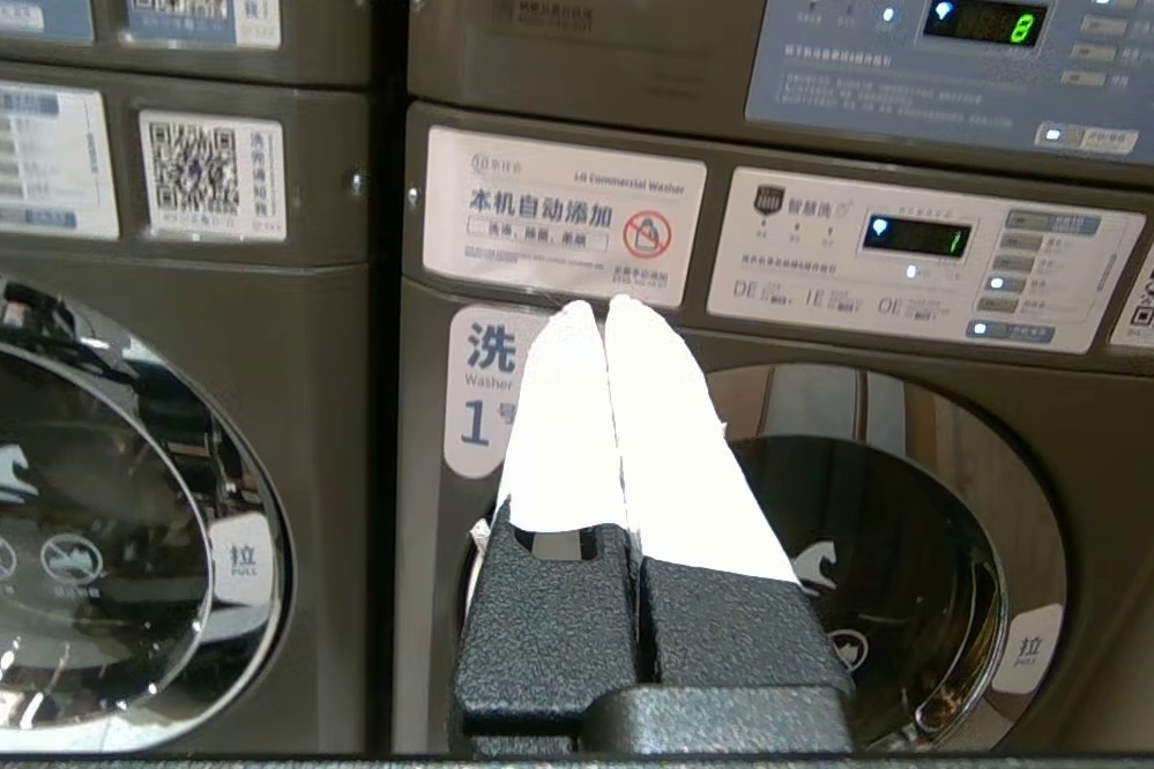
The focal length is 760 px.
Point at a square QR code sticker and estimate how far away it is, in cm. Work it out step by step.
Pixel: (210, 158)
Opposite edges: (146, 176), (283, 176)
Span in pixels = 283 - 146 = 137 px
Physical span ≈ 9.7 cm
Distance = focal length × physical span / span in pixels = 760 × 9.7 / 137 = 53.8 cm
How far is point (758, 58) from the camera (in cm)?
46.5
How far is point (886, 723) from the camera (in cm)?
73.0
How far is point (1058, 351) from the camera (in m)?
0.55
